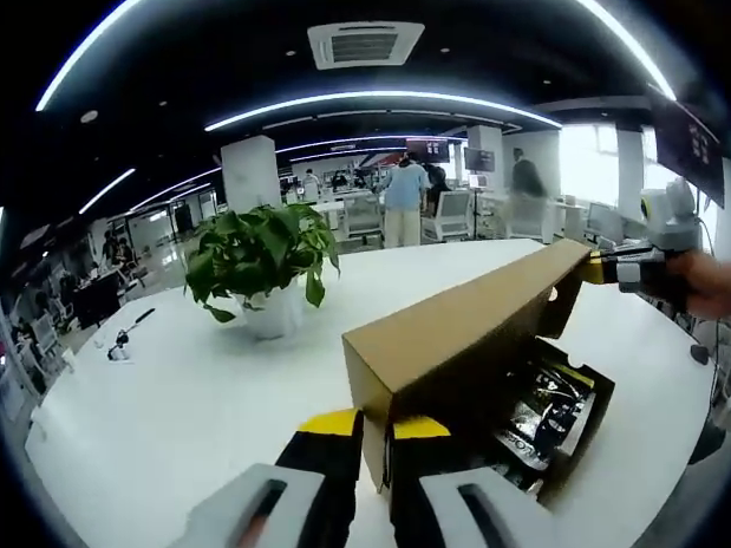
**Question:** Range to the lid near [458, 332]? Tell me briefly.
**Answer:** Close to 0.10 m.

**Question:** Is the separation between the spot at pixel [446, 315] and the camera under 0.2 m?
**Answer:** Yep.

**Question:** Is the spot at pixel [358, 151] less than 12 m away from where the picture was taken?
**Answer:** Yep.

